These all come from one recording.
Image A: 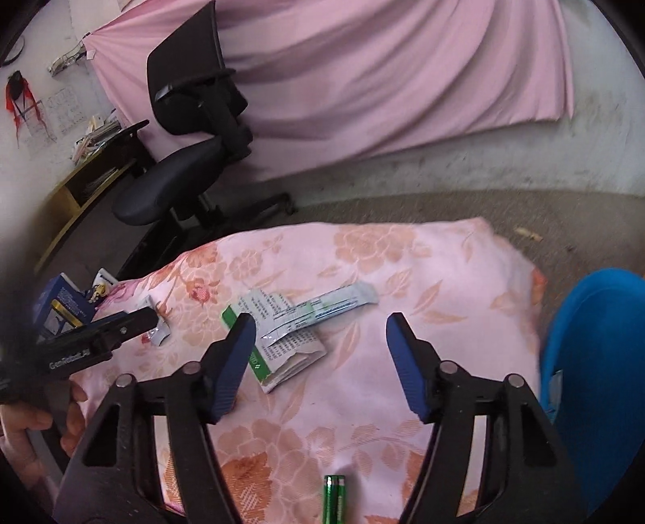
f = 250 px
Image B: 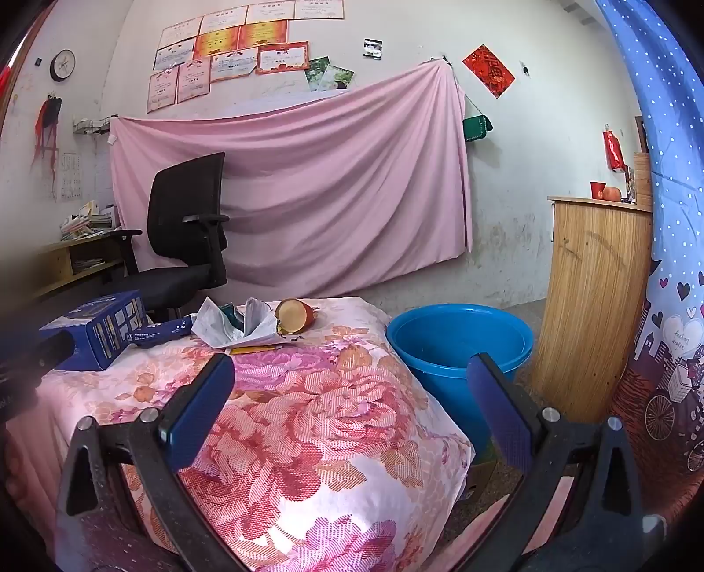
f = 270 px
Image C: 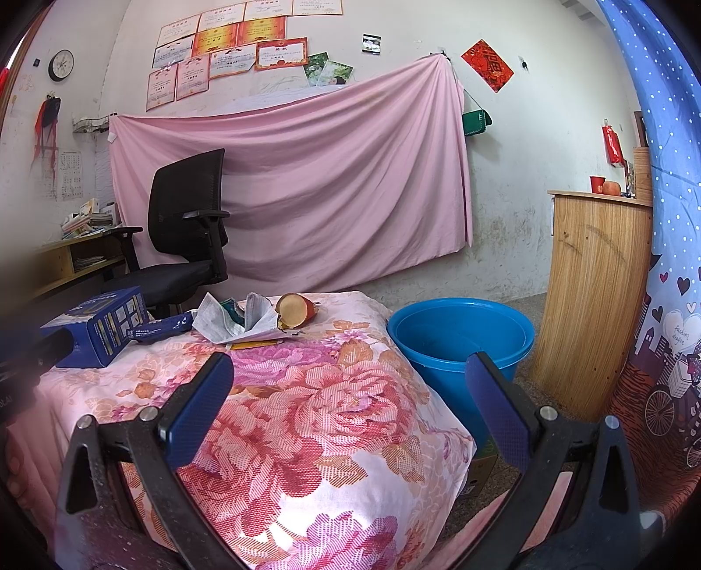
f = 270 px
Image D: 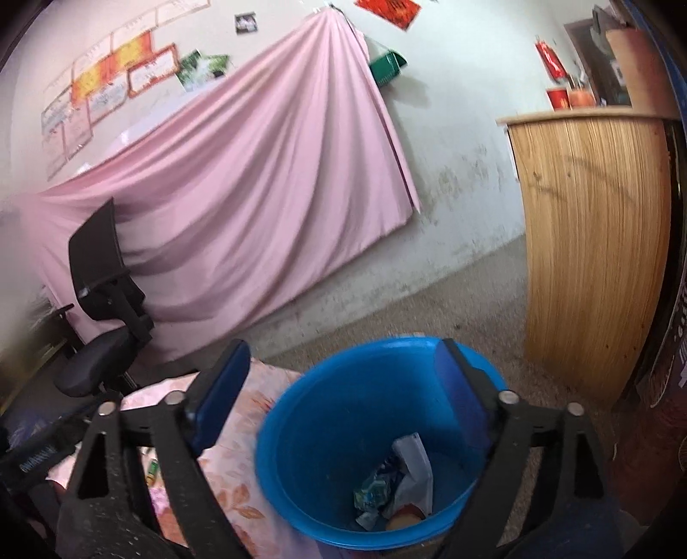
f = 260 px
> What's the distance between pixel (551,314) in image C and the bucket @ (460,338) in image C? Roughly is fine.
0.49 m
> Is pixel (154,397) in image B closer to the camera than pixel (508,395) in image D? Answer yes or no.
No
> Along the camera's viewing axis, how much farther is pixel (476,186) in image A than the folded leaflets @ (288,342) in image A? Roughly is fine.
0.74 m
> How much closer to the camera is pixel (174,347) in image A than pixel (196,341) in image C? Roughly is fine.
0.17 m
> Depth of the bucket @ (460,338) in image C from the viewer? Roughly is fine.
0.54 m
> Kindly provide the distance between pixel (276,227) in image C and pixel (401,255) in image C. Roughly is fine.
0.61 m
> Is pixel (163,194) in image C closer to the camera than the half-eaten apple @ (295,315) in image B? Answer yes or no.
No
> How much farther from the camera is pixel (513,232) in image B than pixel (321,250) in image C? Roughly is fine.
0.20 m
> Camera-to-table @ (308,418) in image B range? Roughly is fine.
0.19 m
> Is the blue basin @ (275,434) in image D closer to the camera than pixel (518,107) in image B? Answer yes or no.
Yes
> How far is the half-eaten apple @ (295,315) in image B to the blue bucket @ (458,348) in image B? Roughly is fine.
0.37 m
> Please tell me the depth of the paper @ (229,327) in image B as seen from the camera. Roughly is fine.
0.35 m
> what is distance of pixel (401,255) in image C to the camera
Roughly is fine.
1.29 m
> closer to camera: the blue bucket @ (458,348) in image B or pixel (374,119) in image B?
The blue bucket @ (458,348) in image B
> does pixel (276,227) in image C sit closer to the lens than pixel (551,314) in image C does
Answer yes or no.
No
